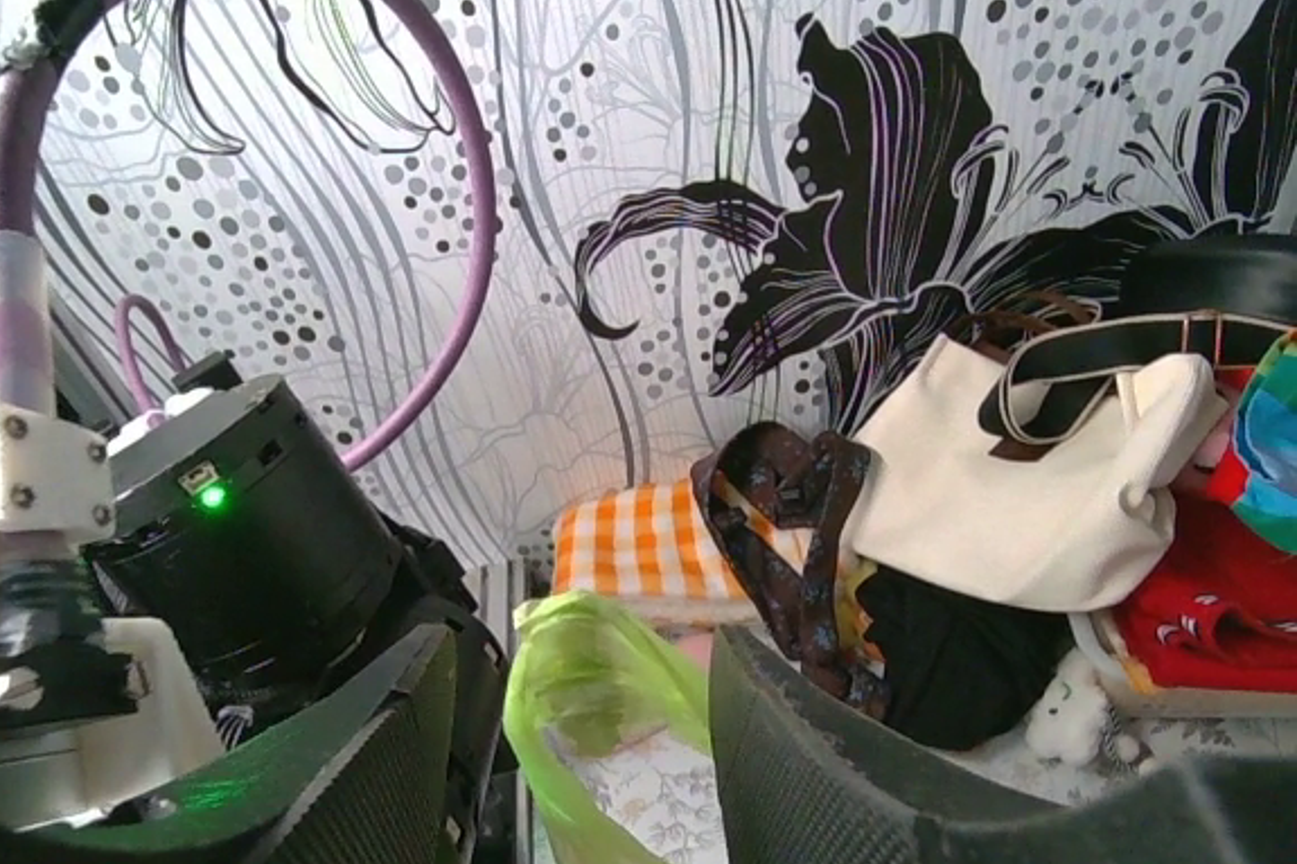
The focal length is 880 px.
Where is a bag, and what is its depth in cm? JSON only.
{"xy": [1059, 531], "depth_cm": 63.9}
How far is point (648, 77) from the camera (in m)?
0.638
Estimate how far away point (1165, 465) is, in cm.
60.8
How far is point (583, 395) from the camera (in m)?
0.848
